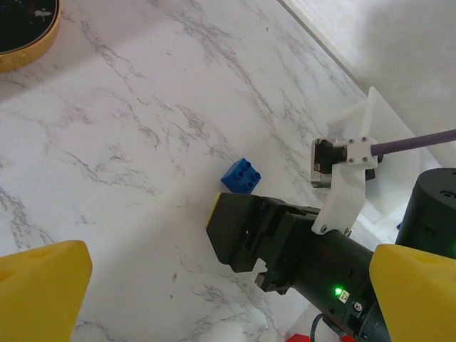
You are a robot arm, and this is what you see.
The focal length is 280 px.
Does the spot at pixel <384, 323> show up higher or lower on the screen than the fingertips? lower
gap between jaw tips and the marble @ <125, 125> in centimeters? 21.3 centimetres
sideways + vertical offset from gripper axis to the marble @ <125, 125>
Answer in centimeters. left: 10.2 centimetres; down: 2.2 centimetres
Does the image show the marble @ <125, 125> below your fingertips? no
